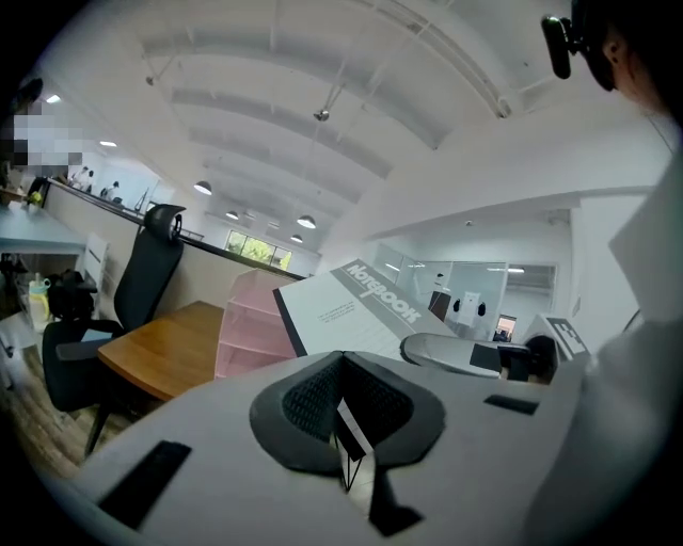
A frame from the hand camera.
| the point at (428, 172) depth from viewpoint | 2.04 m |
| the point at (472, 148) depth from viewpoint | 1.35 m |
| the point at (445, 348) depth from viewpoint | 0.10 m |
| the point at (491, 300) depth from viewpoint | 2.33 m |
